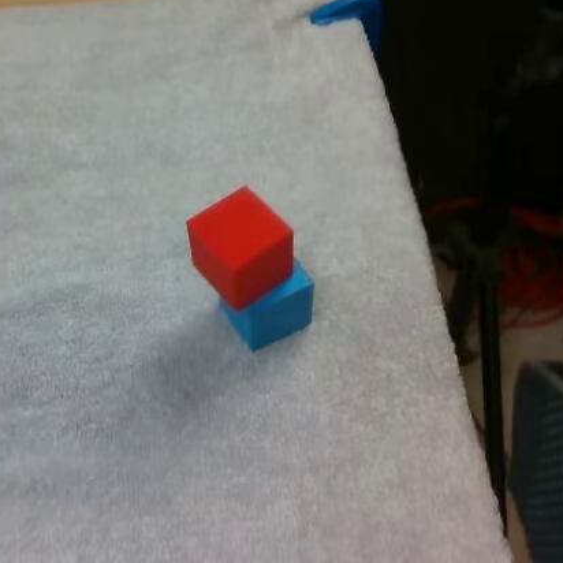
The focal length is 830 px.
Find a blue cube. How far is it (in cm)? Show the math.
Pixel: (280, 313)
Endpoints: (235, 328), (314, 286)
Apparent size = sqrt((314 - 235)^2 + (328 - 286)^2) = 89 px
True size ≈ 4.8 cm
Distance from the camera = focal length * true size / apparent size = 830 * 4.8 / 89 = 44.8 cm
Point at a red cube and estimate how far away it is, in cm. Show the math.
Pixel: (241, 241)
Endpoints: (214, 204), (270, 289)
Apparent size = sqrt((270 - 214)^2 + (289 - 204)^2) = 102 px
True size ≈ 5.0 cm
Distance from the camera = focal length * true size / apparent size = 830 * 5.0 / 102 = 40.7 cm
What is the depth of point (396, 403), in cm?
41.3
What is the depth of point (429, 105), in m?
1.14
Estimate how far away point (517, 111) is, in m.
0.78
